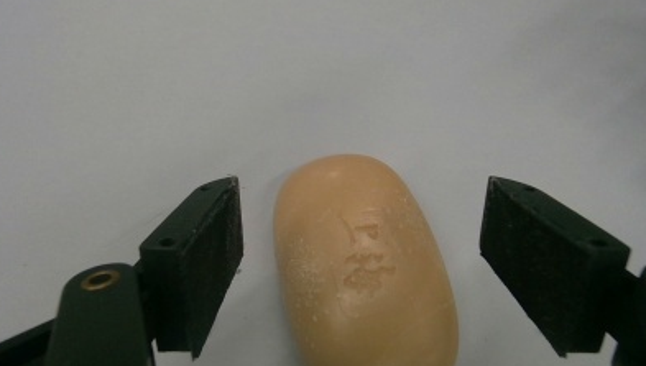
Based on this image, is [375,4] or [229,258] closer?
[229,258]

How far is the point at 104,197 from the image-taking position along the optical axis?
0.158 meters

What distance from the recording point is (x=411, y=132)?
178mm

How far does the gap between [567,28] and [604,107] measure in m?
0.066

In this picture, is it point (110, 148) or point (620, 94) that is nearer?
point (110, 148)

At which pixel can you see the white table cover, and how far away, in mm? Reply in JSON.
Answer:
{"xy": [224, 73], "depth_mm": 199}

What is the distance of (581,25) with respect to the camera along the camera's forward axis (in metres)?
0.224

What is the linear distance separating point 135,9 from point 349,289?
22.7cm

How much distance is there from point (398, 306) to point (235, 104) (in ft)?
0.426

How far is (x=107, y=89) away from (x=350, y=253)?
0.163 m

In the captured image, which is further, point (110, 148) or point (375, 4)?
point (375, 4)

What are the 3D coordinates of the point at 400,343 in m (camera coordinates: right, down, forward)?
(0.023, 0.049, 0.108)

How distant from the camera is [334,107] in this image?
0.610ft

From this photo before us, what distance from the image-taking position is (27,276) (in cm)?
13.9

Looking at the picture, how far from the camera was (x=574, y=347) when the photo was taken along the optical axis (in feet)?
0.227

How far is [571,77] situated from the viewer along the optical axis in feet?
0.653

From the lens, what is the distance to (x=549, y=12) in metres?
0.230

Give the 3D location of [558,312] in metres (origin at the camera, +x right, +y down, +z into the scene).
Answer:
(0.048, 0.026, 0.072)
